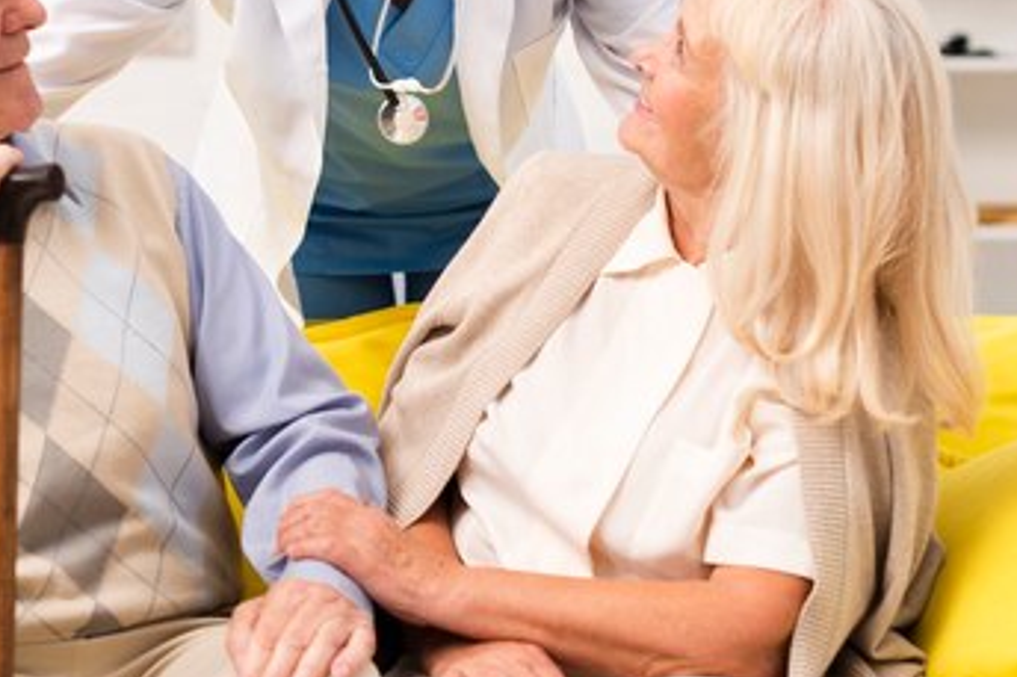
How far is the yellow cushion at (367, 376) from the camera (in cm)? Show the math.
Edge pixels: (406, 305), (248, 596)
Physical size ~ 35.0 cm
Size in pixels = sqrt((406 - 248)**2 + (596 - 305)**2) = 331 px
Focal length ~ 2050 px
Distance = focal length * physical size / size in pixels = 2050 * 35.0 / 331 = 216.8 cm
